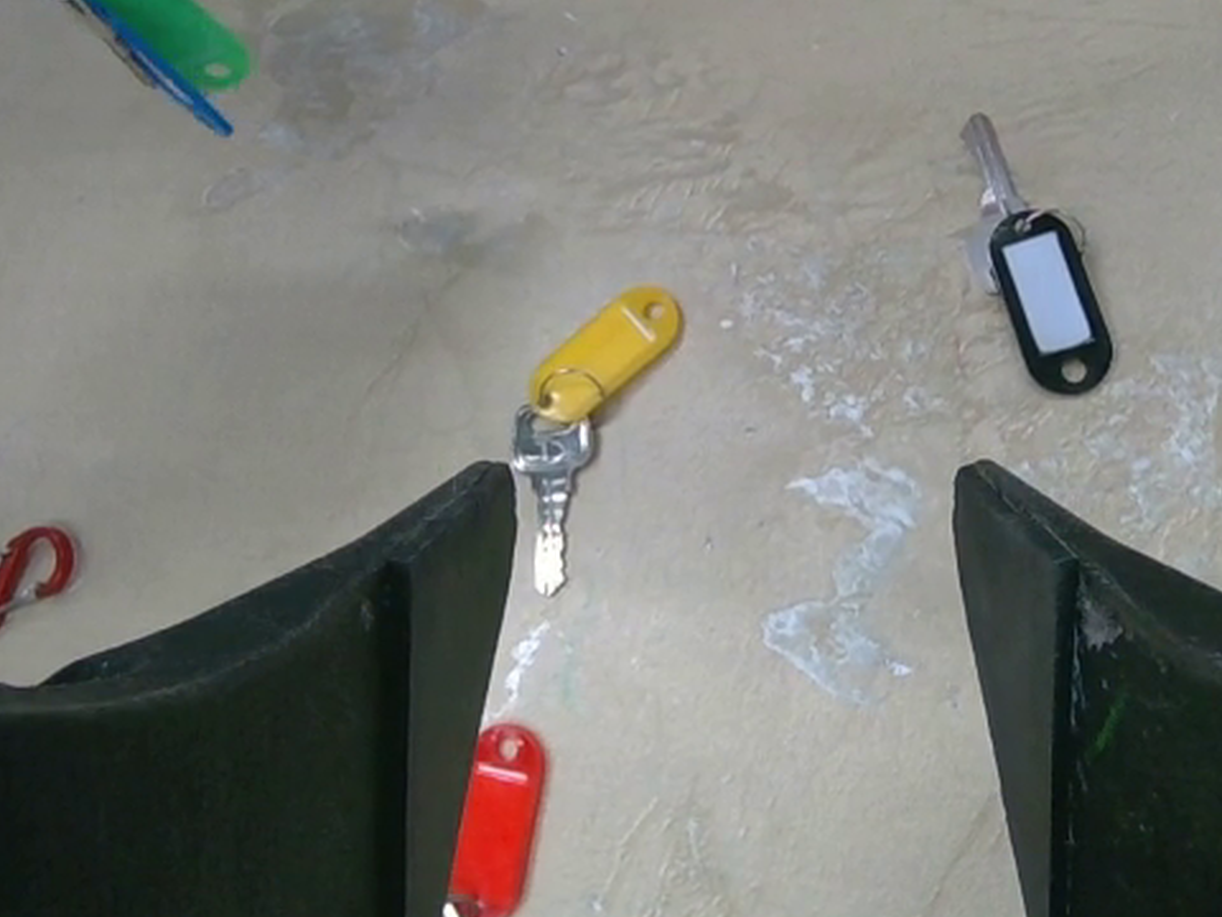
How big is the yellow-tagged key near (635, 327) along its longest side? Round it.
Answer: Around 2 inches, longest side.
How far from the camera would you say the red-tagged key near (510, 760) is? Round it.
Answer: Roughly 10 inches.
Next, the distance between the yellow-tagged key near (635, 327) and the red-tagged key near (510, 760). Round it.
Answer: My estimate is 5 inches.
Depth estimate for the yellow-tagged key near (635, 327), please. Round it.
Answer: I'd say 11 inches.
